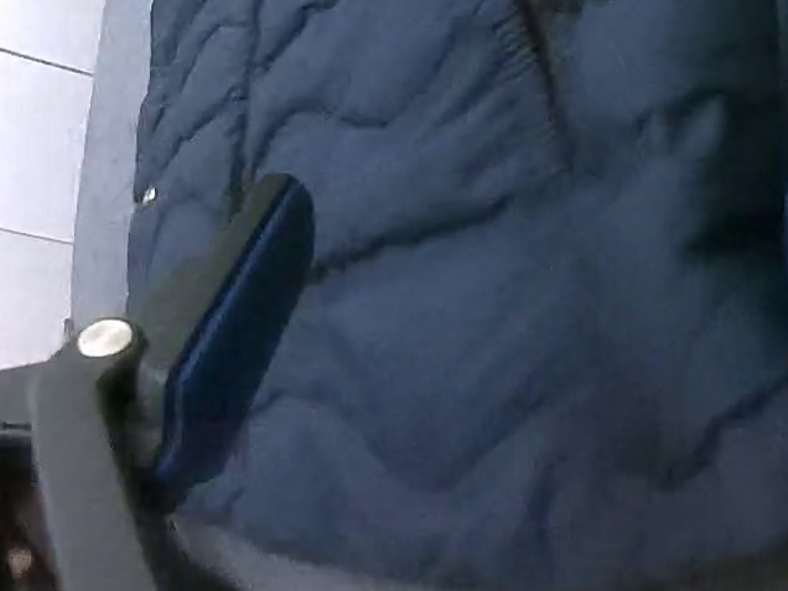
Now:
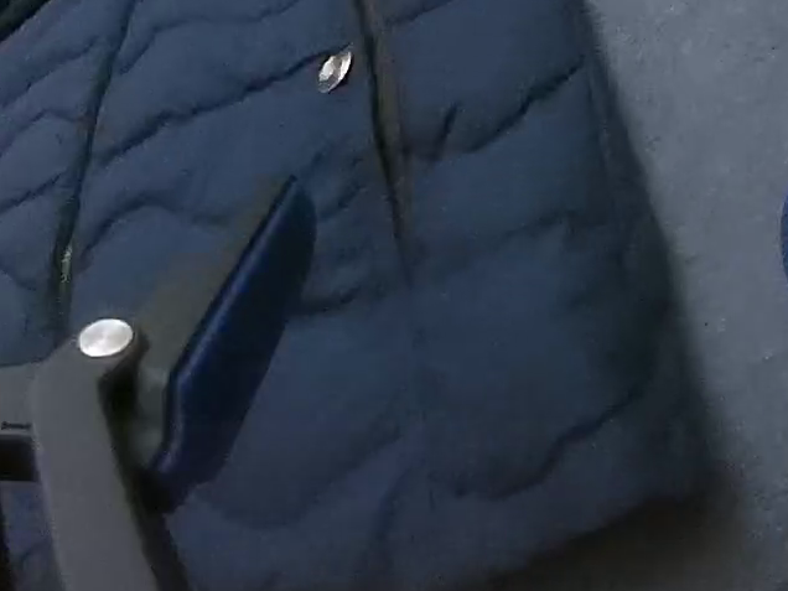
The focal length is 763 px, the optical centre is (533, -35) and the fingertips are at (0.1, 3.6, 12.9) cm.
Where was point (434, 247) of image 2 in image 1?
[586, 131]
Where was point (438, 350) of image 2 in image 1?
[598, 275]
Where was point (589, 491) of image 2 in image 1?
[750, 495]
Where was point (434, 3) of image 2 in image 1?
out of view
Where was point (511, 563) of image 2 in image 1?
[667, 573]
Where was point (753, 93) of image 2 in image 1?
out of view
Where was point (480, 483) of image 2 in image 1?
[639, 463]
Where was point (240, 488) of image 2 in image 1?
[400, 441]
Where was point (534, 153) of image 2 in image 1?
out of view
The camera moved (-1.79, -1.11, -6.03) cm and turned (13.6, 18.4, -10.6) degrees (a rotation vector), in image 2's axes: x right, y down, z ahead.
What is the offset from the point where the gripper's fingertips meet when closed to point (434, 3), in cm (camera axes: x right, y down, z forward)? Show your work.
Match in image 1: out of view, so can't triangulate
Depth by eye ~ 25.2 cm
Right of the camera = (x - centre x) * depth / focal length = (434 - 533) * 25.2 / 763 = -3.3 cm
Down from the camera = (y - centre y) * depth / focal length = (3 - (-35)) * 25.2 / 763 = 1.3 cm
From the fingertips = (right, down, depth) - fingertips = (-3.3, 1.3, 25.2) - (0.1, 3.6, 12.9) = (-3.4, -2.3, 12.3) cm
Between the fingers? no
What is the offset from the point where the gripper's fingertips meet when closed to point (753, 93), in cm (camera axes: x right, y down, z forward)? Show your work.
Match in image 1: out of view, so can't triangulate
Depth by eye ~ 19.9 cm
Right of the camera ~ 6.0 cm
Down from the camera ~ 3.5 cm
From the fingertips = (right, down, depth) - fingertips = (6.0, 3.5, 19.9) - (0.1, 3.6, 12.9) = (5.9, -0.1, 7.0) cm
Between the fingers? no
